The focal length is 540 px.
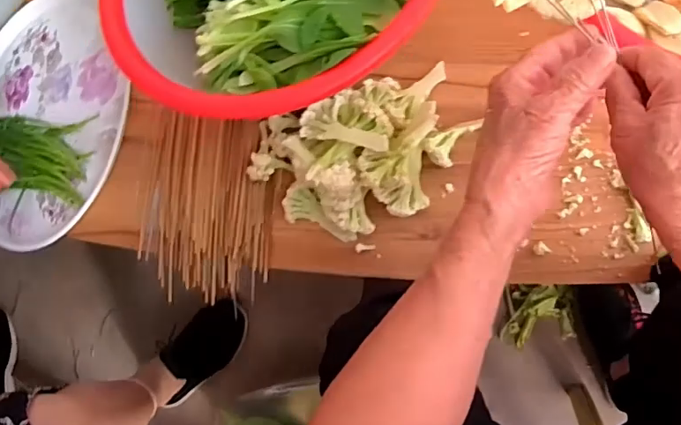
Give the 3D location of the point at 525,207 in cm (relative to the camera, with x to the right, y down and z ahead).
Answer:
(10.5, -0.2, 29.9)

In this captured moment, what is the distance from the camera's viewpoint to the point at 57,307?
0.91 meters

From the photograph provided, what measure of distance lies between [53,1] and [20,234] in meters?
0.33

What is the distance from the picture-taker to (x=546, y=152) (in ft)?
0.95

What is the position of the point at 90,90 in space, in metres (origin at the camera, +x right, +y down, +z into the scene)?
(-0.337, -0.140, 0.648)

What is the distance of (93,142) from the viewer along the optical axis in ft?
2.07

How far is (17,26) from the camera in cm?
70.1

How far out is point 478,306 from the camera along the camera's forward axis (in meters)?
0.31

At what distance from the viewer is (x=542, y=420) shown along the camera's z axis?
73.1 centimetres

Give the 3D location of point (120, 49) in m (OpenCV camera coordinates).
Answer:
(-0.222, -0.144, 0.483)

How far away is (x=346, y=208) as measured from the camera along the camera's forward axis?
511 mm

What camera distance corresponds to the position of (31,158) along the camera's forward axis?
2.127 ft

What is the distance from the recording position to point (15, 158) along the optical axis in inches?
26.08
